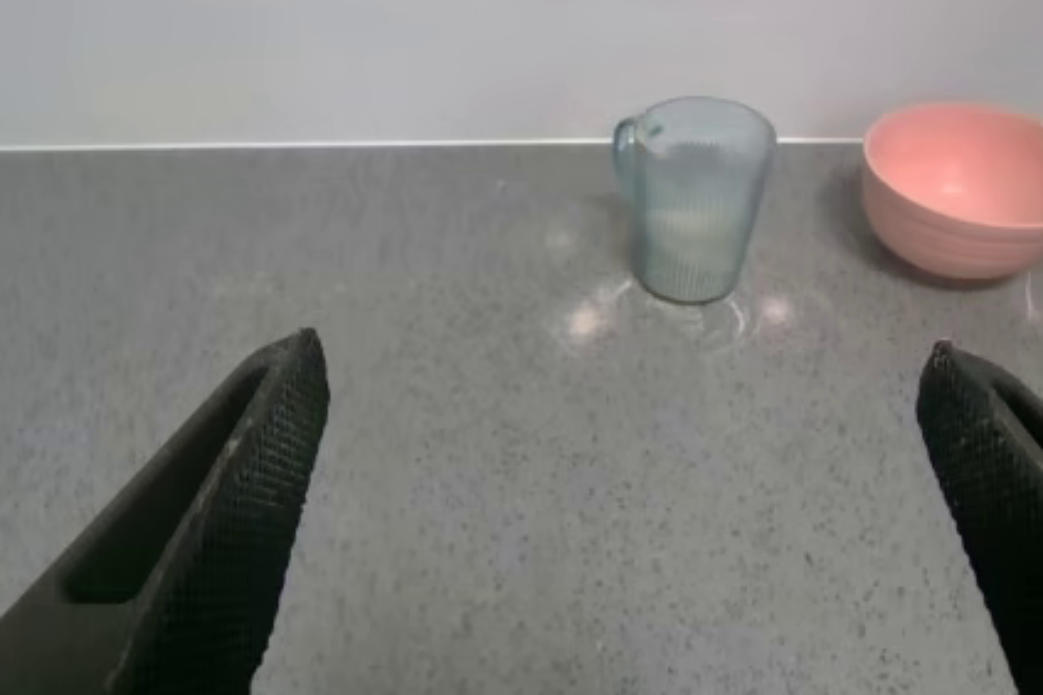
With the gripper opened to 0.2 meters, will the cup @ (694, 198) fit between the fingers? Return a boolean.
true
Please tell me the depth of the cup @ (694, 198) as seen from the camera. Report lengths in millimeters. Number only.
462
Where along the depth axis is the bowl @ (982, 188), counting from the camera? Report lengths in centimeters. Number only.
55.6
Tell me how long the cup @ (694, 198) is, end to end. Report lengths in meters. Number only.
0.127
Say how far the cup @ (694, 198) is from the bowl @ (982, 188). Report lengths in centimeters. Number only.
24.2
